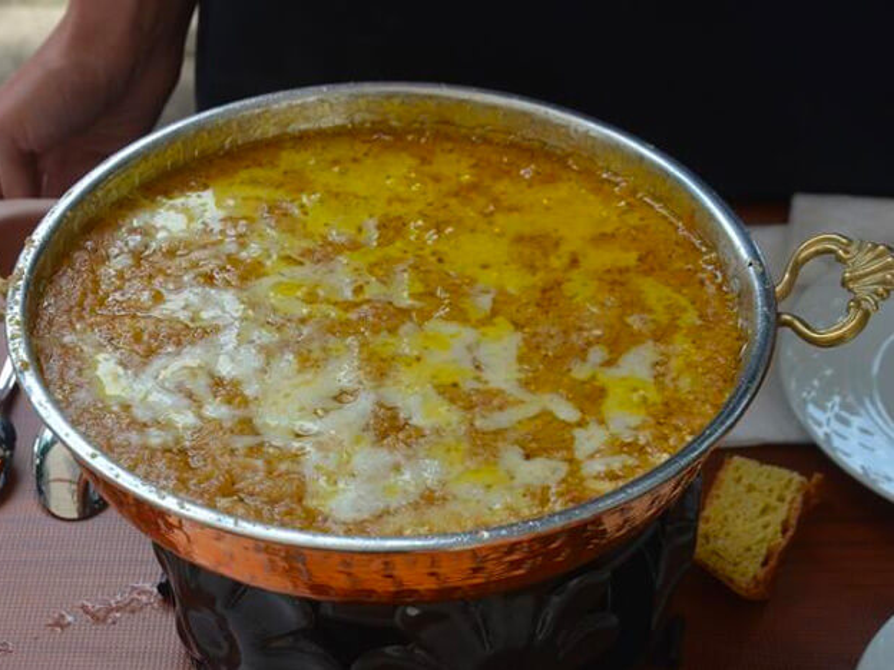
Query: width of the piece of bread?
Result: About 2.2 inches
